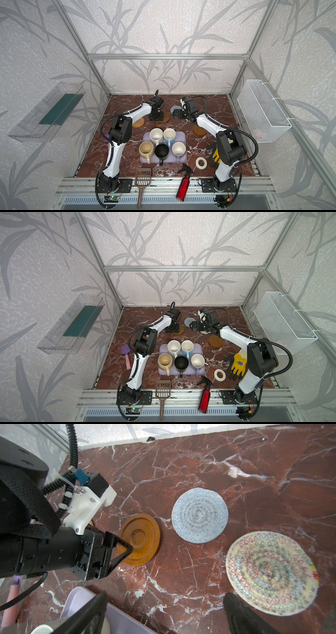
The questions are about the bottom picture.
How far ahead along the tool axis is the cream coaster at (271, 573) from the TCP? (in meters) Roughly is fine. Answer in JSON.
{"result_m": 0.06}
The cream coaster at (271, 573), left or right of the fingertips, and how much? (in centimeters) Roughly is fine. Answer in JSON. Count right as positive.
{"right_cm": 16}
